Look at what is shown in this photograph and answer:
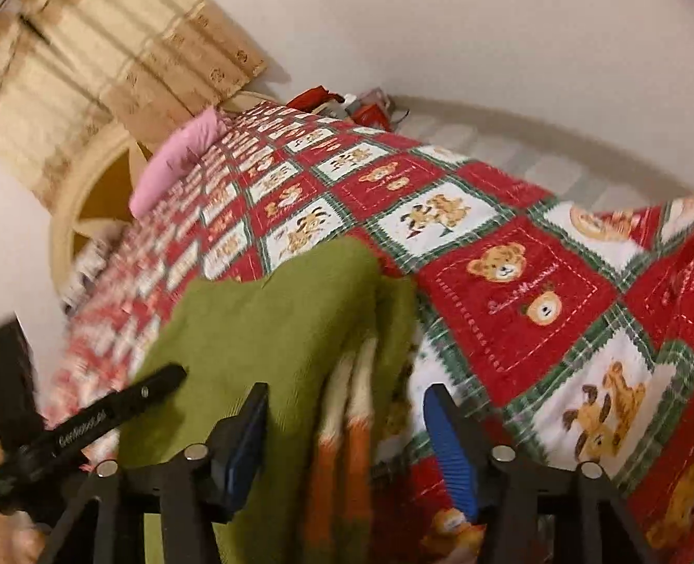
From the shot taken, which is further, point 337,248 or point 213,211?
point 213,211

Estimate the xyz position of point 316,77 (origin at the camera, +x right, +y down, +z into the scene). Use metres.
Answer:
(-0.179, -1.217, 1.611)

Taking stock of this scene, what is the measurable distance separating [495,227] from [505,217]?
1.3 centimetres

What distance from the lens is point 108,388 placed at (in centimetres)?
39.9

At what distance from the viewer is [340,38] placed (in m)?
1.503

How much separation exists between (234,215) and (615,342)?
1.601ft

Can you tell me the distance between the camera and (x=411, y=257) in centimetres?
22.9

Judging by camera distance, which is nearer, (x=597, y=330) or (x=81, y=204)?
(x=597, y=330)

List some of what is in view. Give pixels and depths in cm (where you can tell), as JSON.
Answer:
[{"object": "soft pink cushion", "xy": [178, 162], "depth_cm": 111.5}, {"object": "cream wooden headboard", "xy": [95, 194], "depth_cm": 137.0}, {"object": "beige patterned curtain", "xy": [100, 64]}]

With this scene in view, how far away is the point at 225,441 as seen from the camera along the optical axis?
0.076 m

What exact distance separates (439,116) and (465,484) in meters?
1.815

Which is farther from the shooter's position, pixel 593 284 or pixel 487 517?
pixel 593 284

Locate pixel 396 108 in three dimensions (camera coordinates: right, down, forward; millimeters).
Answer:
(311, -1113, 1810)

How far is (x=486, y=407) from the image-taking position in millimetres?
135

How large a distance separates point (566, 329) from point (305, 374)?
135 mm

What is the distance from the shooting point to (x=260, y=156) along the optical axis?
2.094 ft

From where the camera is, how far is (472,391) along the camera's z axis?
143mm

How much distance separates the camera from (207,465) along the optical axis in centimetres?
6.7
